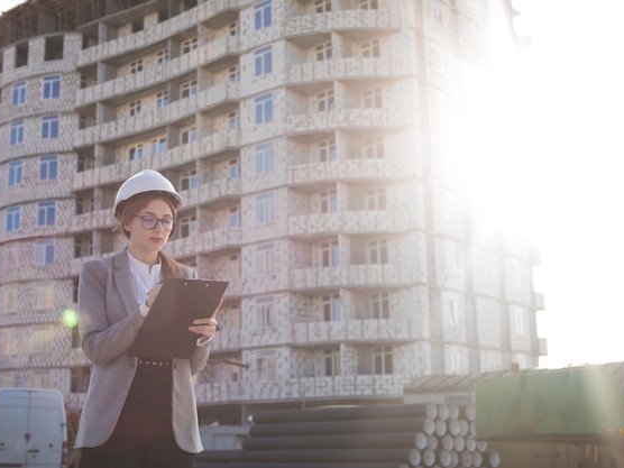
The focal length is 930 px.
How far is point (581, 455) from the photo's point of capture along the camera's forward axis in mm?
18705

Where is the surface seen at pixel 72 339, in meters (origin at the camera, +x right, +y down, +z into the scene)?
(-14.12, 6.21, 54.76)

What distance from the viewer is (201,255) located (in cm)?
5053

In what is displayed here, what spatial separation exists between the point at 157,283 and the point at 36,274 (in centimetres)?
5442

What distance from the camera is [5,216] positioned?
58572mm

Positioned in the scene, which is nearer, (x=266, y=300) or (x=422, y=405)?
(x=422, y=405)

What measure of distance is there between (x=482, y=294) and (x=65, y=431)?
29.4 meters

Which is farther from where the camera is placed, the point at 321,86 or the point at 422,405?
the point at 321,86

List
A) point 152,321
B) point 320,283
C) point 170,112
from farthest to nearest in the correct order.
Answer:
point 170,112
point 320,283
point 152,321

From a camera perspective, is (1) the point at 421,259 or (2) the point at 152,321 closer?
(2) the point at 152,321

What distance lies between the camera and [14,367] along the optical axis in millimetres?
55643

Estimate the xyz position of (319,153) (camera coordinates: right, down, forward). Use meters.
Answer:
(0.37, -4.13, 47.63)

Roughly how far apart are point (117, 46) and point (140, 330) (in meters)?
55.0

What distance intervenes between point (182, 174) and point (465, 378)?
27.1 meters

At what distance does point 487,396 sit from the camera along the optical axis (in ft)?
55.9

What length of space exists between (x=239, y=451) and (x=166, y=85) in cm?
3471

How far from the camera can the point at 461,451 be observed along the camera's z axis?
811 inches

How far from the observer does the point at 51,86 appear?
58.6m

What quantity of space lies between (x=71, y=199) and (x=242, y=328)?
659 inches

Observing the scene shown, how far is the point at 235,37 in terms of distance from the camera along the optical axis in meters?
50.4

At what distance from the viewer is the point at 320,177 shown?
45285mm

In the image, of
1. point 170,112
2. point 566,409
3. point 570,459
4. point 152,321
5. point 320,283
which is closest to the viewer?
point 152,321

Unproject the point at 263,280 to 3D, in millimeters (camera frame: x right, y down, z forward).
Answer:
(-2435, 2295, 46424)
